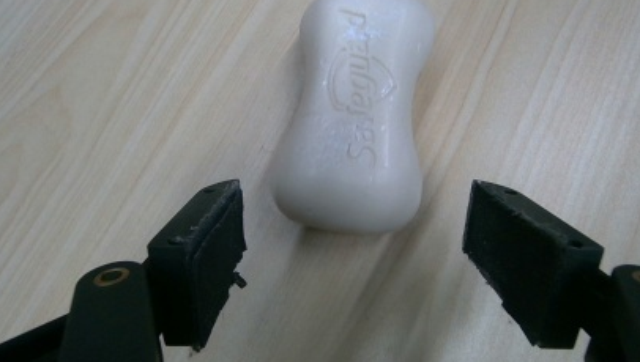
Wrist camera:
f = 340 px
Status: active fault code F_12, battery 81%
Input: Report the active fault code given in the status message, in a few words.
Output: Fault code F_12
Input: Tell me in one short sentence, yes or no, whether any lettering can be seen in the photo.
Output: Yes, there is lettering in the photo.
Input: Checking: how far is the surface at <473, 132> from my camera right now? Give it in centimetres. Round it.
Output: 14
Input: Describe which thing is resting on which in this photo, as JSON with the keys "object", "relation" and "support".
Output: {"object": "white bar of soap", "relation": "on", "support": "light wood-grain surface"}
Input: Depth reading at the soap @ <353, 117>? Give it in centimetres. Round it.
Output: 11
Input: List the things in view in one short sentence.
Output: A white bar of soap, a light wood-grain surface and two black gripper fingers are in view.
